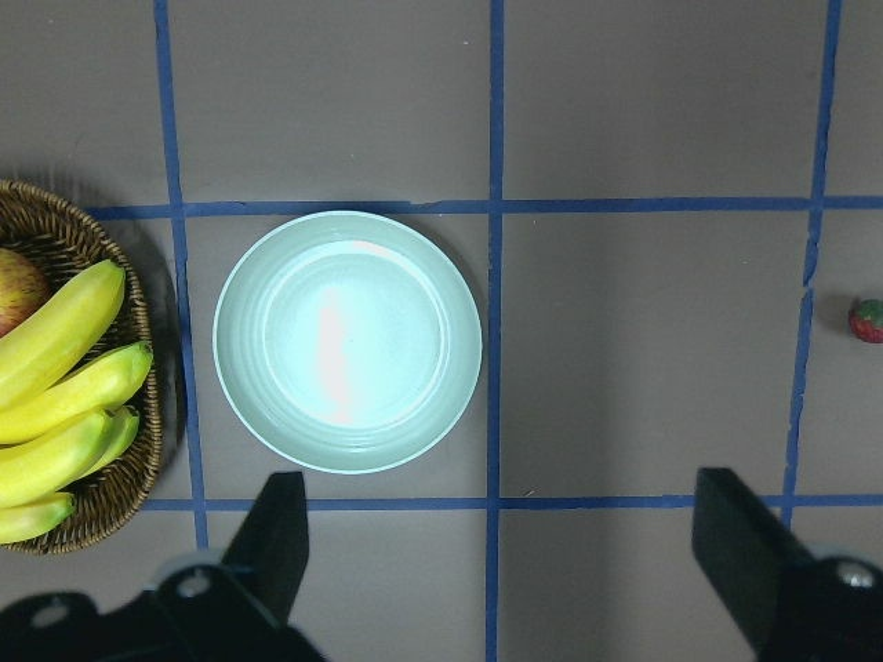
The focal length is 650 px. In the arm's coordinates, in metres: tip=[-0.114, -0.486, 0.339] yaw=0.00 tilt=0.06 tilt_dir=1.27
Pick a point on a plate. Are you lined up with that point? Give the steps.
Plate: at (348, 341)
Going straight down, the gripper lands at: (471, 314)
Gap right in the image ≈ -0.094 m
Gap up in the image ≈ -0.022 m
Image right, in the arm's axes = (cos(yaw), sin(yaw)) = (cos(0.00), sin(0.00)) = (1.000, 0.000)
Image up, in the arm's axes = (-sin(yaw), cos(yaw)) = (0.000, 1.000)
Move = gap right · image right + gap up · image up = -0.094 · (1.000, 0.000) + (-0.022) · (0.000, 1.000) = (-0.094, -0.022) m
Goal = tip + move = (-0.114, -0.486) + (-0.094, -0.022) = (-0.208, -0.508) m
Length of the move = √((-0.094)² + (-0.022)²) = 0.097 m
Lined up (within 0.02 m)? 0.097 ≥ 0.02, so no
